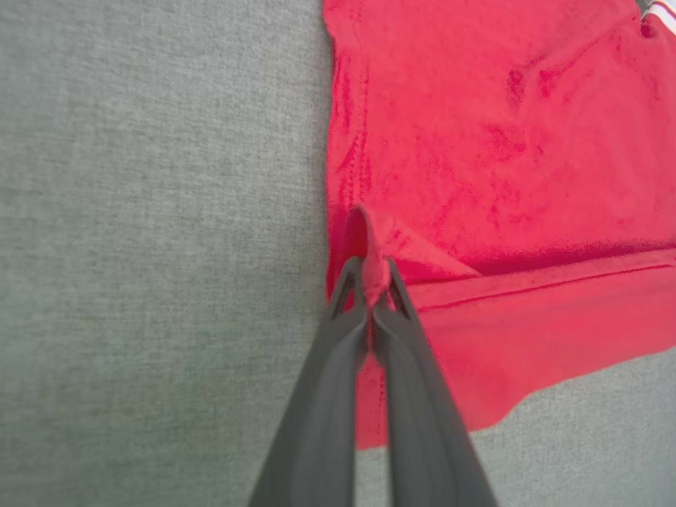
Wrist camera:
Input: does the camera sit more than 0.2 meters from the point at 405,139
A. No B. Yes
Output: A
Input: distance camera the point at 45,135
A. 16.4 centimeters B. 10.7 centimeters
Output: B
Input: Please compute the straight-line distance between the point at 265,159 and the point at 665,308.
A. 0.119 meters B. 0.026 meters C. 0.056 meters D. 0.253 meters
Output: D
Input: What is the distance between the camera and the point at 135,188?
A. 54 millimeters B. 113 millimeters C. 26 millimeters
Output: B
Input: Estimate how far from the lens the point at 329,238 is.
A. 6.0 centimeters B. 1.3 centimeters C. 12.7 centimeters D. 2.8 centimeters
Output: C
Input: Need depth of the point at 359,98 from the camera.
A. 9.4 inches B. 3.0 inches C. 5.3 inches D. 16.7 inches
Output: C
